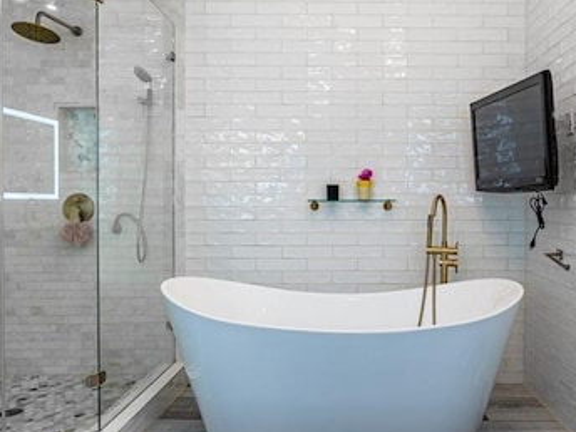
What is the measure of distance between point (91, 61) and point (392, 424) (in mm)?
2257

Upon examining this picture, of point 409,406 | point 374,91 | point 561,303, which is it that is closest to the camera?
point 409,406

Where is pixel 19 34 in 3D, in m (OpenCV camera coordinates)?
(-1.35, -0.94, 2.79)

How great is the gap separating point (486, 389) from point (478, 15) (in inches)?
84.2

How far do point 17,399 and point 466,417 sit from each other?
2.08 metres

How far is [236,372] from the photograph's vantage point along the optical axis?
2.13 m

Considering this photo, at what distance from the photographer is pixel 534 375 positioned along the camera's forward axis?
280 cm

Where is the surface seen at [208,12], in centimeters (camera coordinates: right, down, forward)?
(-46, -124, 314)

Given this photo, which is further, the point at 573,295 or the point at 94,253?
the point at 94,253

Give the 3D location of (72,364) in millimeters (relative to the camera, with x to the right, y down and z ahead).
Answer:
(-1031, 723, 2712)

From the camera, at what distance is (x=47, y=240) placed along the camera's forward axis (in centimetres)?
287

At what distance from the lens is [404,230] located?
3011 mm

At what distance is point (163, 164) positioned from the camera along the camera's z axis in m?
3.10

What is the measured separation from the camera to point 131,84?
2.81 metres

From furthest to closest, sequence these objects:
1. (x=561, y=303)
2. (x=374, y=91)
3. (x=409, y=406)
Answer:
(x=374, y=91), (x=561, y=303), (x=409, y=406)

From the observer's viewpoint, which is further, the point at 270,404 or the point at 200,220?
the point at 200,220

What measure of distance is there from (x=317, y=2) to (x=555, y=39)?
1.39 m

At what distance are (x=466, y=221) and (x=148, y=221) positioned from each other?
1.84 metres

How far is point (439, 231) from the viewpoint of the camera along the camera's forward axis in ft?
9.67

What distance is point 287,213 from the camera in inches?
122

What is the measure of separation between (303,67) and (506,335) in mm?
1902

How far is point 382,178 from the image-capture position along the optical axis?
302cm

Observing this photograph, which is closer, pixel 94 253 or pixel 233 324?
pixel 233 324
